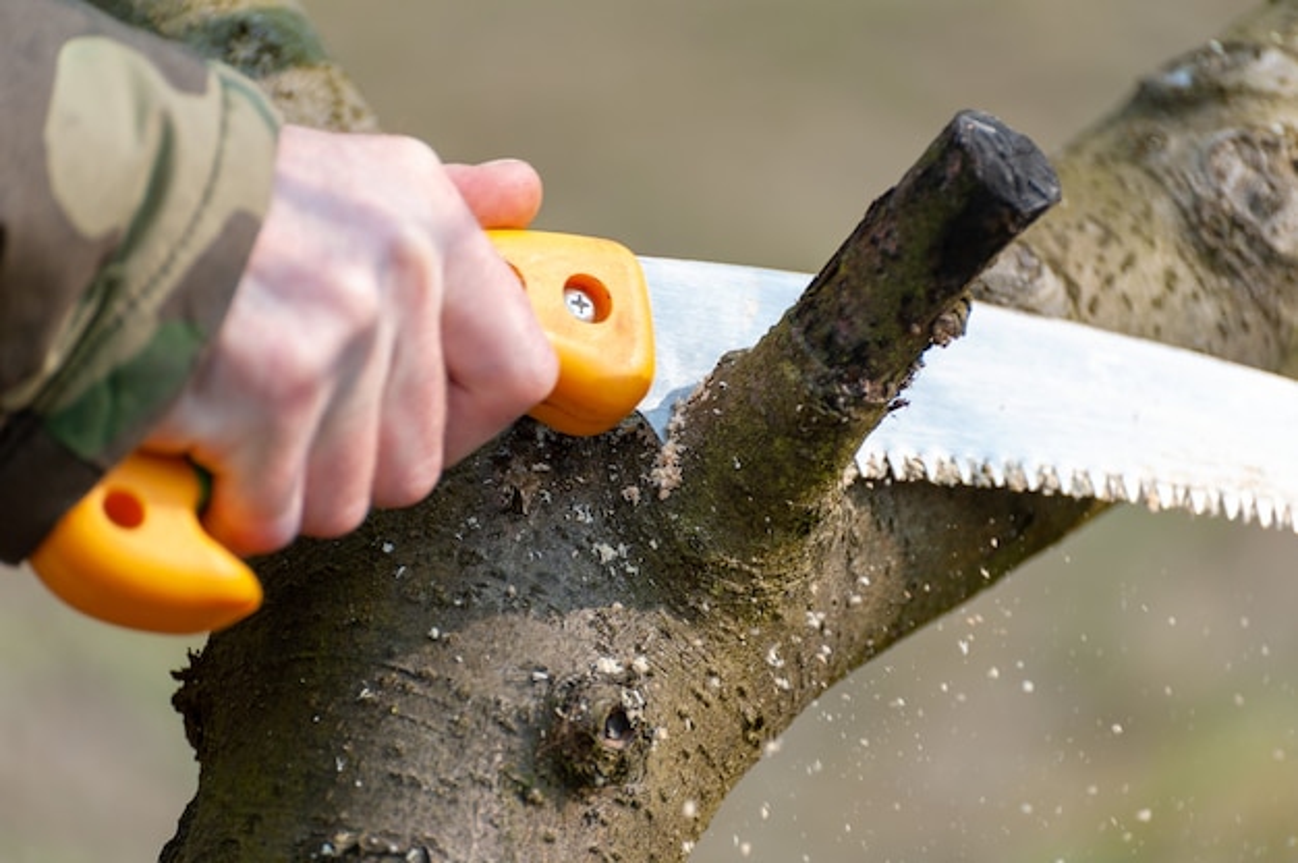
Need the cut branch stub's length. No need to be exact. Tell me briefly. Roughly 14 centimeters at its longest.
For my lab report, what is the width of the cut branch stub? No need to be exact. Tell me briefly. Just about 4 centimeters.
